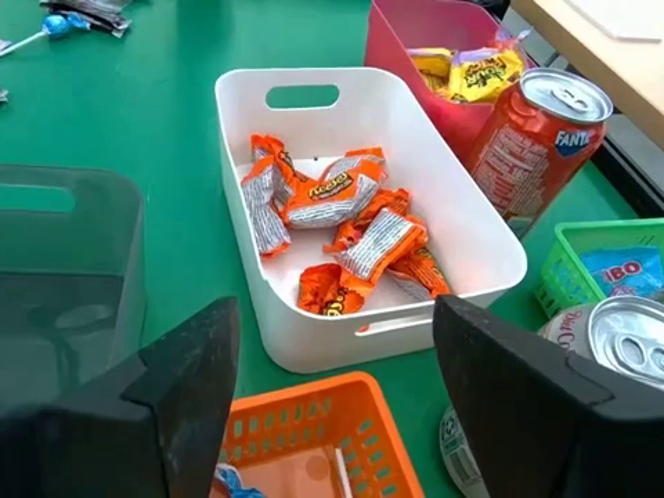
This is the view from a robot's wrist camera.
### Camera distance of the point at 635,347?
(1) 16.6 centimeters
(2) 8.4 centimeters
(1)

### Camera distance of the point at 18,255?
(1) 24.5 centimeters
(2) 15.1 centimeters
(1)

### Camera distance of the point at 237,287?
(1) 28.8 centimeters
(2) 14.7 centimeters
(1)

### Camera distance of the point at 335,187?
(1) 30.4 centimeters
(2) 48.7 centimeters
(1)

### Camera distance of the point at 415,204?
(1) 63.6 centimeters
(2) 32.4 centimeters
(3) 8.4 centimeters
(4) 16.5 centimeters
(2)

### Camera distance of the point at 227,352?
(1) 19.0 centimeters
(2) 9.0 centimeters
(2)

